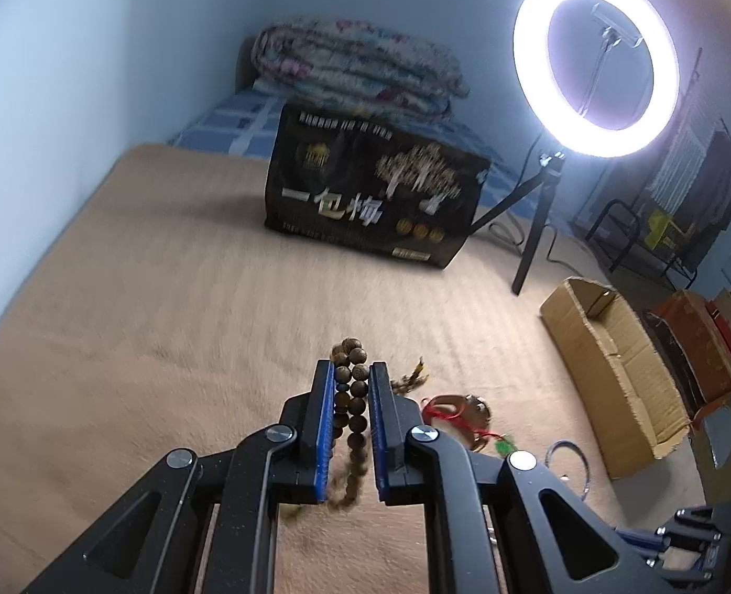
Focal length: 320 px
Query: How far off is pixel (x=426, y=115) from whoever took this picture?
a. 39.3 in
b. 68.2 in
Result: a
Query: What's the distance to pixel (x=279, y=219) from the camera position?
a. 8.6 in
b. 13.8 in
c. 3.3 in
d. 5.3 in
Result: b
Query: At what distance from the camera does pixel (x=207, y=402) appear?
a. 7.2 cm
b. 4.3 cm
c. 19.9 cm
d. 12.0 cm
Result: c
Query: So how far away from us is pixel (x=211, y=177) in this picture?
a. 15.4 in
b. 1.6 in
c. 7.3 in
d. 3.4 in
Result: a
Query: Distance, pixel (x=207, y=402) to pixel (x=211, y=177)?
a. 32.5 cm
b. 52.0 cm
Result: a
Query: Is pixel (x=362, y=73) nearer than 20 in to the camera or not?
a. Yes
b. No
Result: b
